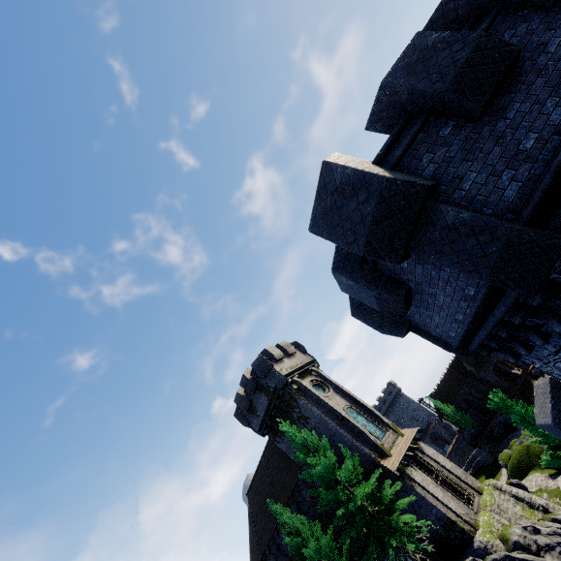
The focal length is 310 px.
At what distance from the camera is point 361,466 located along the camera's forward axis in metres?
24.7

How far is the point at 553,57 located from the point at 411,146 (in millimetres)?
2604

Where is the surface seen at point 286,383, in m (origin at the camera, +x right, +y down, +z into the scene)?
(0.62, 9.45, 28.65)

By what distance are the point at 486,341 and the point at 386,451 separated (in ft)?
70.5

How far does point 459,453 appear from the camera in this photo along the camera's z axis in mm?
67811

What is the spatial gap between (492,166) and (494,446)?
193 ft

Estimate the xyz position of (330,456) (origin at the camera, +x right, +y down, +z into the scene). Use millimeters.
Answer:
(3259, 11208, 19860)

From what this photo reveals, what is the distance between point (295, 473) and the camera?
2848 centimetres

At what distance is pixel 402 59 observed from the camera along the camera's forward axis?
571 centimetres

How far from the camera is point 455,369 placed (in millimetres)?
58681

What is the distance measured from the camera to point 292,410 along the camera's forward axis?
2848 cm

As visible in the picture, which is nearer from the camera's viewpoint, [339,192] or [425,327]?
[339,192]

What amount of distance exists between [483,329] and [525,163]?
358 centimetres

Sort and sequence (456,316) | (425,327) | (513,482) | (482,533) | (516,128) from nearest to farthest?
(516,128) < (456,316) < (425,327) < (482,533) < (513,482)

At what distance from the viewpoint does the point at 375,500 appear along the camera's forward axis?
738 inches

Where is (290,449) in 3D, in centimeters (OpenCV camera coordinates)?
(98, 1563, 2891)

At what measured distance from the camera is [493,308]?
5.78 meters

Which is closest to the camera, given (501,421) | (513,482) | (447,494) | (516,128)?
(516,128)

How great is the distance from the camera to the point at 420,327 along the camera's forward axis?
30.2ft

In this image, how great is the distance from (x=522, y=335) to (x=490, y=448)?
55.2 m

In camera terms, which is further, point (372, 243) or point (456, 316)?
point (456, 316)

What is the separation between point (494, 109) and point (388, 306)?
4.41 meters
